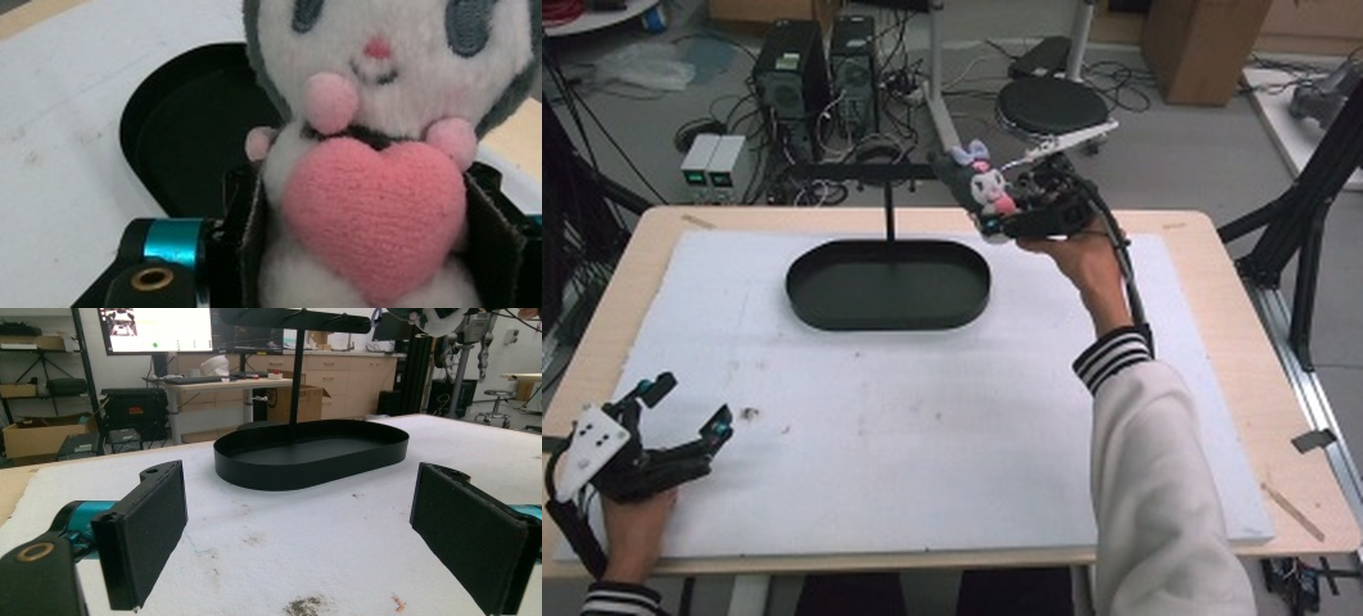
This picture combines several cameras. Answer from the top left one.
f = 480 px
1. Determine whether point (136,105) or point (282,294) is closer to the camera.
point (282,294)
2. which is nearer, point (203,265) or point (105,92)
point (203,265)
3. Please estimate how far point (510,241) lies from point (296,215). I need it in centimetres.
3.3 cm
